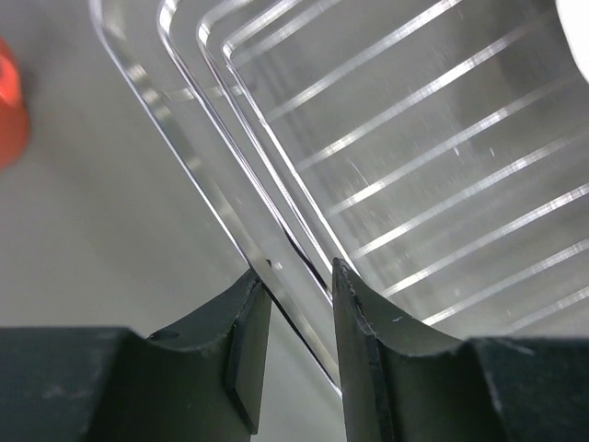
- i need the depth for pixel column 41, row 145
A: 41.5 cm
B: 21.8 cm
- B
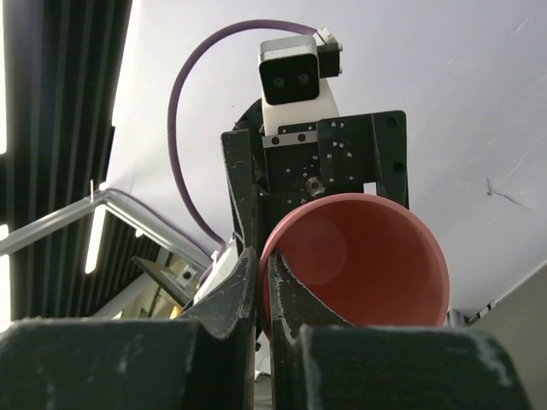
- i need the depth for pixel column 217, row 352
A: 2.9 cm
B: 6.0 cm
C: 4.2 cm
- C
